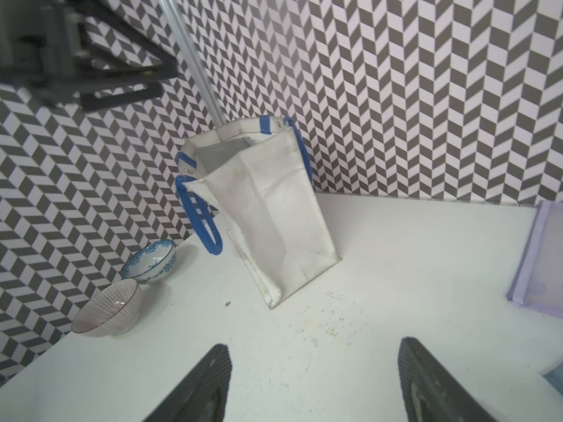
### Who's closer to the camera, the point at column 54, row 403 or the point at column 155, row 203?
The point at column 54, row 403 sits closer.

### closest to cam between the point at column 146, row 115 and the point at column 238, row 257?
The point at column 238, row 257, by the look of it.

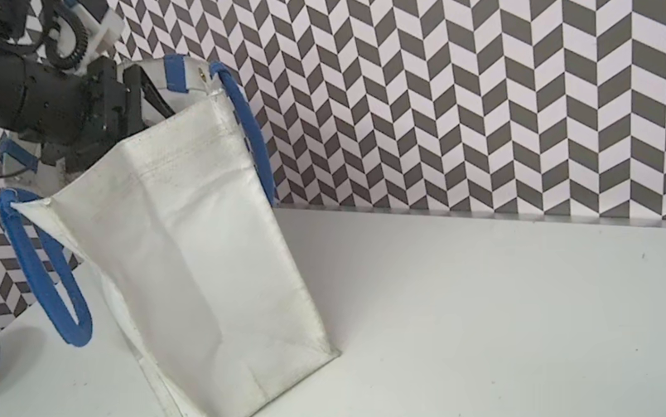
### Who's closer to the camera, the point at column 120, row 195 or the point at column 493, row 304?
The point at column 120, row 195 sits closer.

### closest to cam between the point at column 599, row 325 and the point at column 554, row 142?
The point at column 599, row 325, by the look of it.

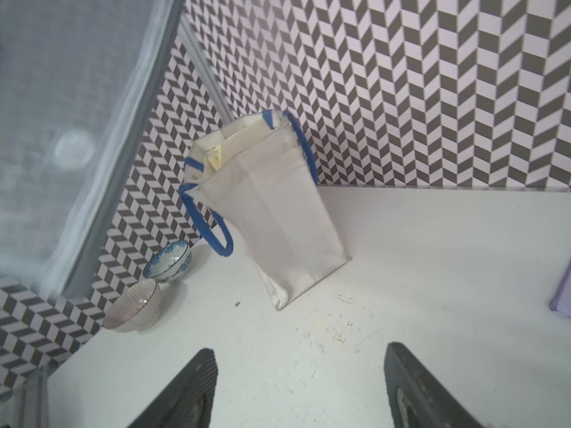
### closest to cam between the point at column 184, row 115 and the point at column 555, row 406?
The point at column 555, row 406, by the look of it.

